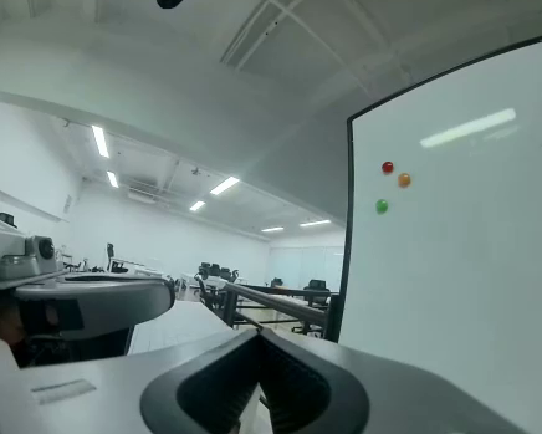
Of point (296, 105) and point (173, 248), the one with the larger depth is point (173, 248).
A string stretched from point (261, 93) to point (173, 248) would measure 15.8 feet.
Point (348, 301) sits 1.4 feet from the camera.
Measured from the camera, the closer of point (326, 185) and point (261, 93) is point (261, 93).
Of point (325, 239) and point (410, 192), the one nearer the lens is point (410, 192).
A string stretched from point (326, 185) to point (325, 239) would measure 8.6 feet.
